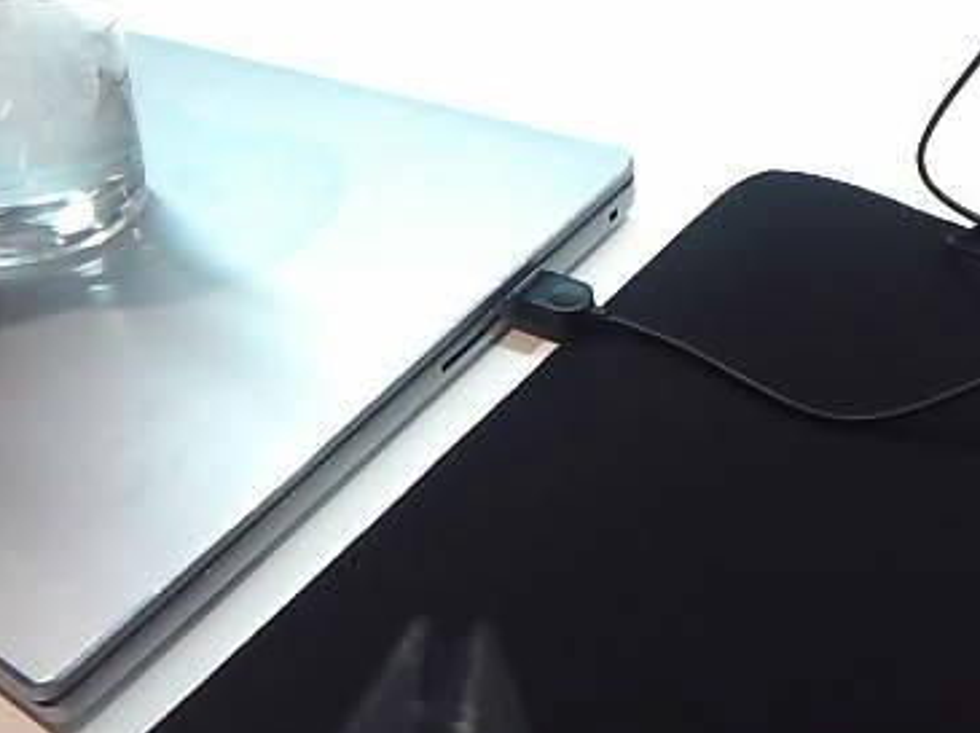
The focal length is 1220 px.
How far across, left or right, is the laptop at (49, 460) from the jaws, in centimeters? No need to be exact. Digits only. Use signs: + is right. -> -12
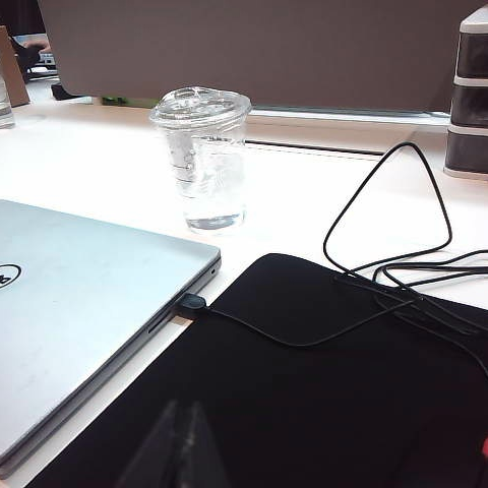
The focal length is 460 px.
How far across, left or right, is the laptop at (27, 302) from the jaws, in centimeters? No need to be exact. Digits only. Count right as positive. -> -15
